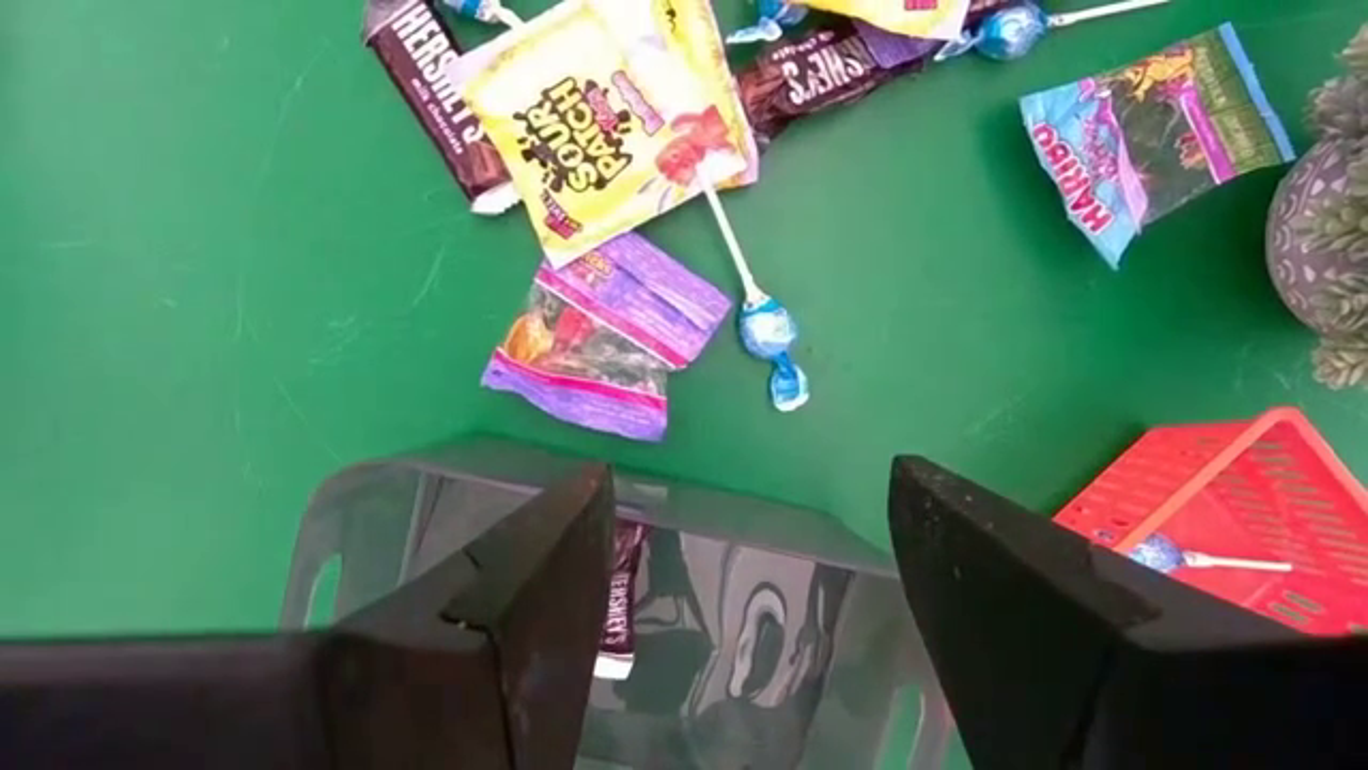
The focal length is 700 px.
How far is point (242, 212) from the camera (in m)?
0.262
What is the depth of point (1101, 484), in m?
0.276
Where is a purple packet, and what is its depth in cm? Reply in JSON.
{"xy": [614, 328], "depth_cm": 25.8}
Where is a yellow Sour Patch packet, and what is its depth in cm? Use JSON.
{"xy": [591, 103], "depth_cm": 24.5}
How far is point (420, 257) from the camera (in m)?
0.266
